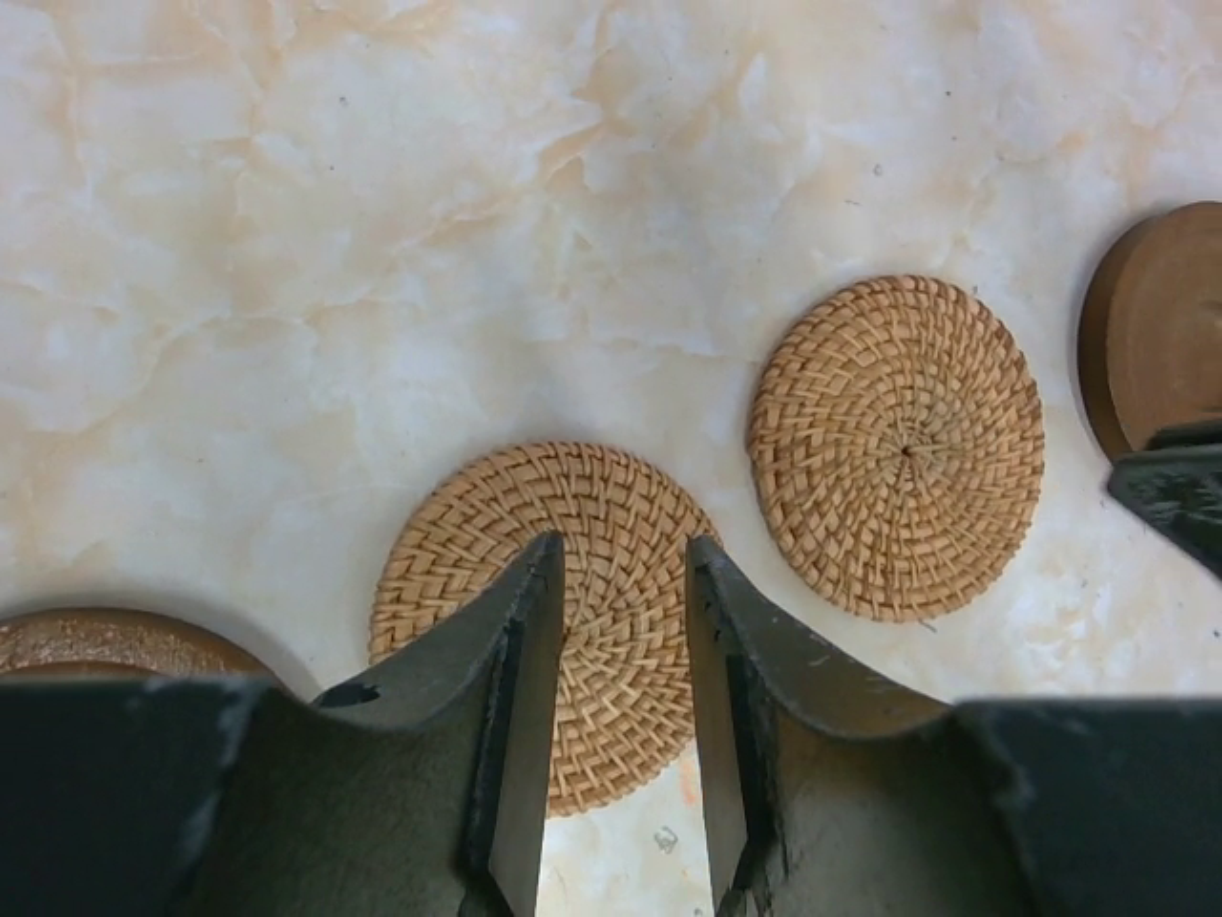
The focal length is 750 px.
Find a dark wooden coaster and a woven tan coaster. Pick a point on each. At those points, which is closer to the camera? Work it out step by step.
Dark wooden coaster: pixel (1152, 314), depth: about 25.4 cm
Woven tan coaster: pixel (898, 425), depth: about 22.7 cm
Depths: 22.7 < 25.4
Closer to the camera: woven tan coaster
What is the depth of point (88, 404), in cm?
16.9
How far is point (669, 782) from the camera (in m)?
0.21
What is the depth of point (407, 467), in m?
0.19
